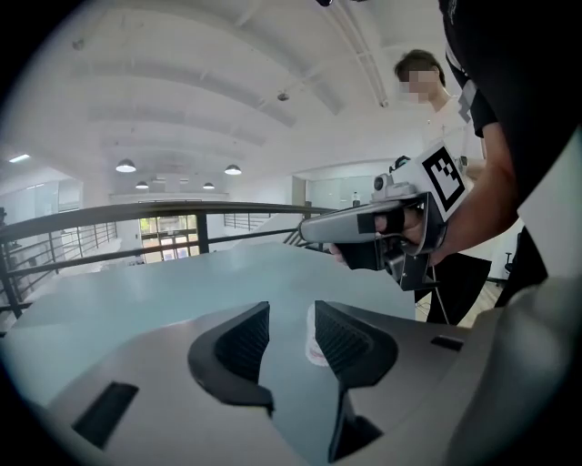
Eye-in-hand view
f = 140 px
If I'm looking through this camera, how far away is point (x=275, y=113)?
~3.11 metres
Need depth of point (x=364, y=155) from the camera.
~2.71 metres
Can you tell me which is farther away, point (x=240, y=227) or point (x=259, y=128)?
point (x=240, y=227)
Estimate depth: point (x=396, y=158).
~2.29 metres
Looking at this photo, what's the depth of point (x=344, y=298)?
~0.32 metres
